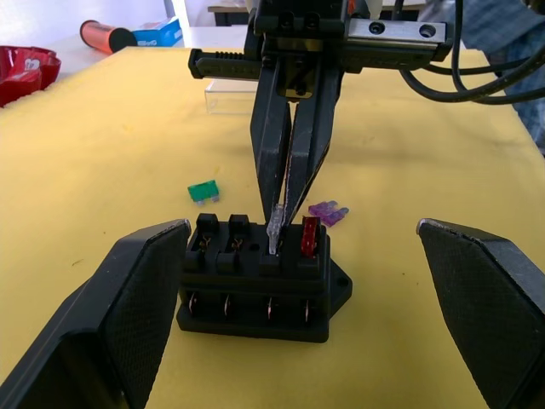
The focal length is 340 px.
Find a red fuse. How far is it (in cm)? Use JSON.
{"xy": [309, 221], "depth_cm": 13.7}
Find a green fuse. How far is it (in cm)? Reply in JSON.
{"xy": [205, 191], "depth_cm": 21.6}
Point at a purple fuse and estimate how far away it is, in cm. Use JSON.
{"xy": [326, 210], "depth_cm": 19.3}
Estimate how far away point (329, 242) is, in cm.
14.9
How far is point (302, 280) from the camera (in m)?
0.128
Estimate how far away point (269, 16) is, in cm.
13.3
